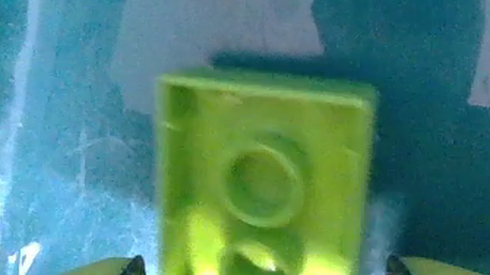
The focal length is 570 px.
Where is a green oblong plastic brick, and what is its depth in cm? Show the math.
Pixel: (265, 154)
Endpoints: (161, 244), (359, 244)
Size in pixels = 359 − 161 = 198 px
True size ≈ 3.2 cm
Depth = focal length × true size / size in pixels = 570 × 3.2 / 198 = 9.2 cm
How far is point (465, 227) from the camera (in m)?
0.10
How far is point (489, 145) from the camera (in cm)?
9.3
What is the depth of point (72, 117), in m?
0.11
